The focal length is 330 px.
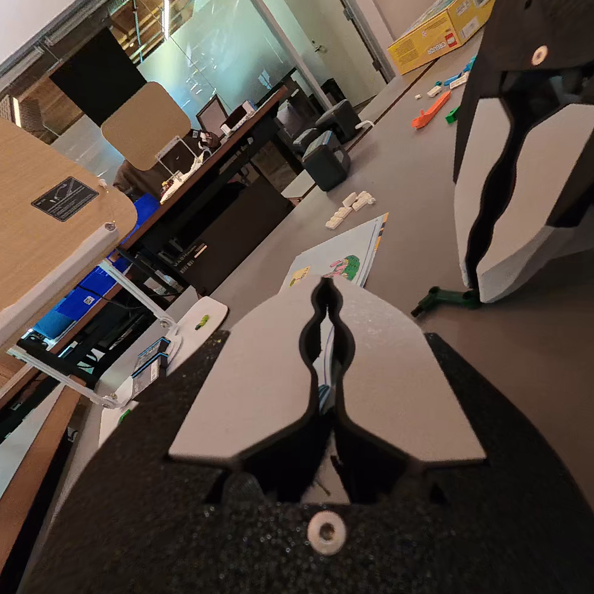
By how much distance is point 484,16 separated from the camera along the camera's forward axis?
0.54 meters

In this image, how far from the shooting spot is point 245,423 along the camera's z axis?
7.0 cm

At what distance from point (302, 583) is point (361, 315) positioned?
0.07 meters

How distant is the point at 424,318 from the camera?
197 millimetres

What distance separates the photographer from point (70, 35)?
3.22 m

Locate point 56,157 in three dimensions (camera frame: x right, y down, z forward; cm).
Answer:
(-32.4, -18.9, 48.7)

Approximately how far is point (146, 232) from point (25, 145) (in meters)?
1.29

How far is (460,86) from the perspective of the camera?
16.88 inches

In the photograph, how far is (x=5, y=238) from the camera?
407 millimetres

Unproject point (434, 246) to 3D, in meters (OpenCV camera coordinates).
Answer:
(0.103, -0.037, 0.237)

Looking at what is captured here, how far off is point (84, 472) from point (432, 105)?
52.0 cm

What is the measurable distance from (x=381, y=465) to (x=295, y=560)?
27mm

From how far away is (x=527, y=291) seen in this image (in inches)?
6.29

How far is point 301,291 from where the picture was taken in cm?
11.5

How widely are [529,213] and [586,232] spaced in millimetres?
34

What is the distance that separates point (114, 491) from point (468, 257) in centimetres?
17.0

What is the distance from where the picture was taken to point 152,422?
0.07 metres

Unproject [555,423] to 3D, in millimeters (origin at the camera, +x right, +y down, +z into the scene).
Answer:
(97, 48, 115)
